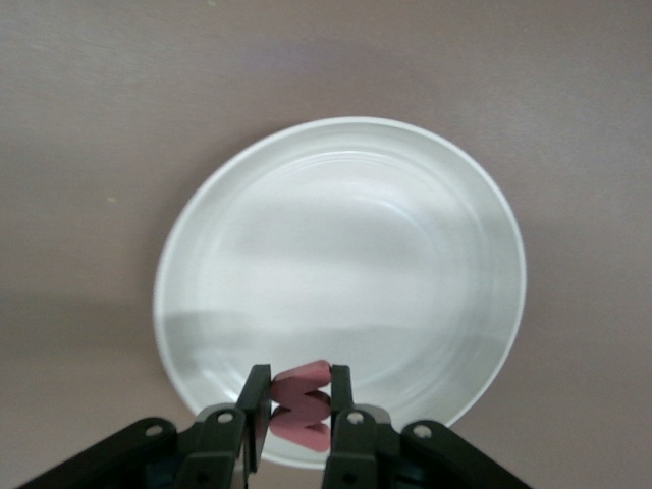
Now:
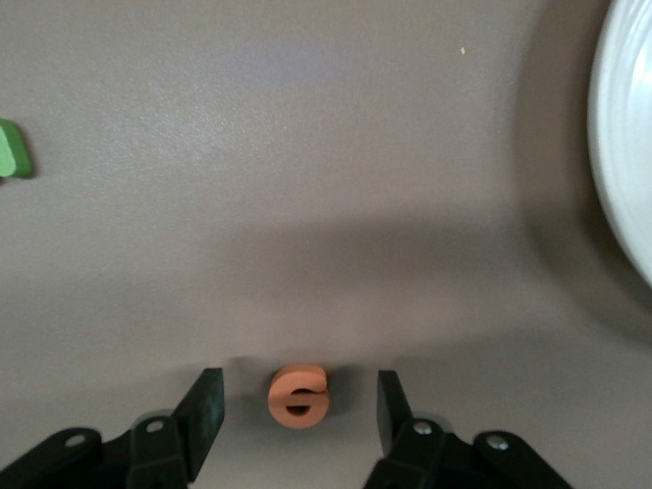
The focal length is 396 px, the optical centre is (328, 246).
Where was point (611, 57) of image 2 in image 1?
[176, 249]
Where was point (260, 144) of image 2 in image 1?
out of view
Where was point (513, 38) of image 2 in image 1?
[151, 200]
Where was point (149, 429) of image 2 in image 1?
on the gripper
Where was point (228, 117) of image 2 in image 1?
out of view
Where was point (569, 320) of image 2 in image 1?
[164, 399]
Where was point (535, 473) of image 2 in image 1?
on the gripper
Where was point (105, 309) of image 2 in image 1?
out of view
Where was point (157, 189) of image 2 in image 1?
out of view
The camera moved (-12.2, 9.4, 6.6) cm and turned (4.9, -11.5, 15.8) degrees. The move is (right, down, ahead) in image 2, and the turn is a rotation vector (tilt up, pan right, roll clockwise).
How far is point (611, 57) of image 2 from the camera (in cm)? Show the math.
In image 1: (176, 249)
Lens distortion: small
Corrected for the turn = (176, 249) rotated by (-4.9, 11.5, -15.8) degrees = (271, 311)
Parallax in x = 271 - 611 = -340 px
Pixels from centre = 271 - 328 = -57 px
Depth = (focal length * move right - pixels from centre * move ahead) / parallax = (396 * (-12.2) - (-57) * 6.6) / (-340) = (-4831.2 - (-376.2)) / (-340) = -4455 / (-340) = 13.1 cm
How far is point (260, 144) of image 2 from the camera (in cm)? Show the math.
In image 1: out of view, so can't triangulate
Depth: about 15.5 cm
